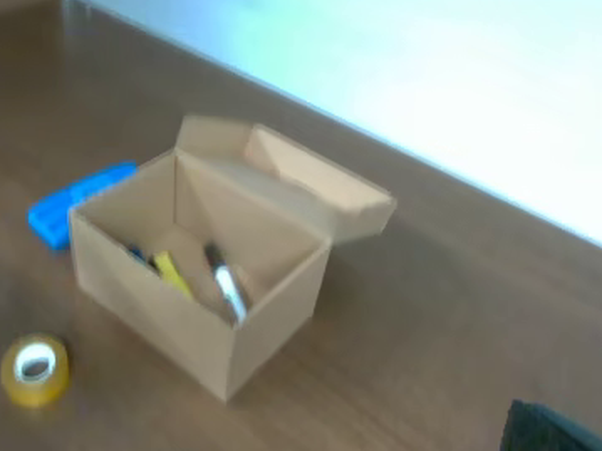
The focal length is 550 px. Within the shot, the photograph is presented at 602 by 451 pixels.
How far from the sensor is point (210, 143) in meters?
0.593

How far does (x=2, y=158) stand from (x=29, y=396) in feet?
1.177

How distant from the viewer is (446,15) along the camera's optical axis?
2.248 feet

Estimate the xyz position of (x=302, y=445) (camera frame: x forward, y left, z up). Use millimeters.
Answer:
(442, -1, -178)

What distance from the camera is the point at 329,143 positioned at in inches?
31.25

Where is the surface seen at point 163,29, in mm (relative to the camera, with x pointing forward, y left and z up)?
(967, 250, 356)

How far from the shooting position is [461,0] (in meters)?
0.667

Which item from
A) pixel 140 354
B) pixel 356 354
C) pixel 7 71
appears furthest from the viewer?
pixel 7 71

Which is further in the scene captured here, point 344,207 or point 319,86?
point 319,86

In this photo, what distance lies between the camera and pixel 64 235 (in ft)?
1.811

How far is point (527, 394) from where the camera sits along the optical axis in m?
0.519

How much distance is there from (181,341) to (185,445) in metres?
0.082

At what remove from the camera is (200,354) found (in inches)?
17.36

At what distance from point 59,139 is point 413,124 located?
48.6 cm

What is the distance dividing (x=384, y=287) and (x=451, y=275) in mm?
85

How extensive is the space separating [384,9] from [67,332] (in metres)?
0.556

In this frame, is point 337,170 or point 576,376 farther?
point 337,170

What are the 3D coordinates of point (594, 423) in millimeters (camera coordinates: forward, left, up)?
(509, -260, -177)

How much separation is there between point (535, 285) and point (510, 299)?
42 millimetres

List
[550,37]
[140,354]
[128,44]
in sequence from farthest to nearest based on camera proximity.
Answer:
[128,44]
[550,37]
[140,354]

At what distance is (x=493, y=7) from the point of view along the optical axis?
0.653 m

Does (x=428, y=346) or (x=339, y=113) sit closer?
(x=428, y=346)

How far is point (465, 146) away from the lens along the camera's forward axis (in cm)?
75.3
